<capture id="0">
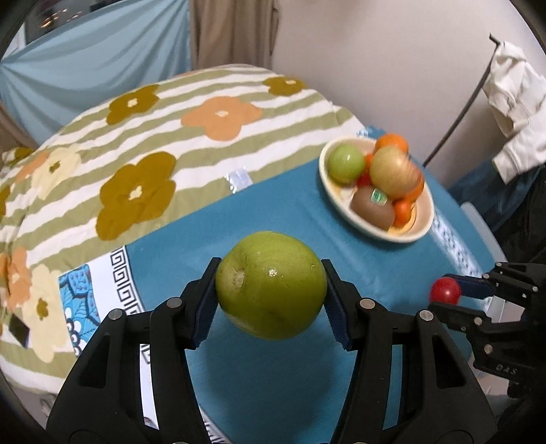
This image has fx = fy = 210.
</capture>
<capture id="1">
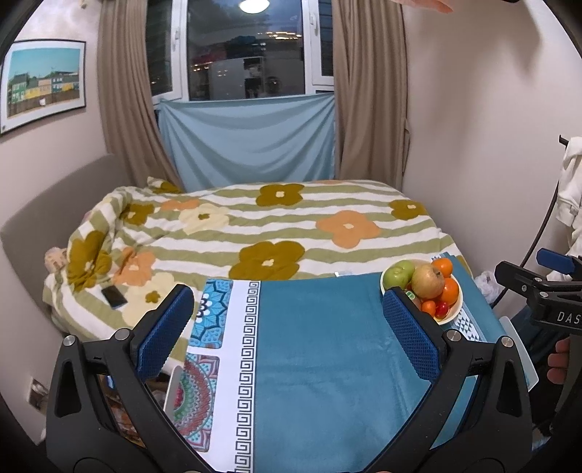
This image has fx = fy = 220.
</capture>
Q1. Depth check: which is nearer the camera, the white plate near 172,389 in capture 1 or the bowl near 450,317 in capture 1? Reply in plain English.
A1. Looks like the white plate.

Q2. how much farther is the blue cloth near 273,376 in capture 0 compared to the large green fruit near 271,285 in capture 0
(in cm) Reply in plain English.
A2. About 8.3 cm.

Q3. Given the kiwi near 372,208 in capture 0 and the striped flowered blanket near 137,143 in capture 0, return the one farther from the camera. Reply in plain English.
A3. That would be the striped flowered blanket.

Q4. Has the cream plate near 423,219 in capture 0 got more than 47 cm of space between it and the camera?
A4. No.

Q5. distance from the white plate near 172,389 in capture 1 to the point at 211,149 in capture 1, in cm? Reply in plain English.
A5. About 155.3 cm, straight-line.

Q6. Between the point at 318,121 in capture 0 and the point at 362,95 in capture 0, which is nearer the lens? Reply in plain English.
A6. The closer one is the point at 318,121 in capture 0.

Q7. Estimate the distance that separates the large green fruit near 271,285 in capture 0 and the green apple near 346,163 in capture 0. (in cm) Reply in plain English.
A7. approx 23.7 cm

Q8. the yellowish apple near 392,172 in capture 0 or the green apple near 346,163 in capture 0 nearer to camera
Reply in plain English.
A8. It looks like the yellowish apple is nearer.

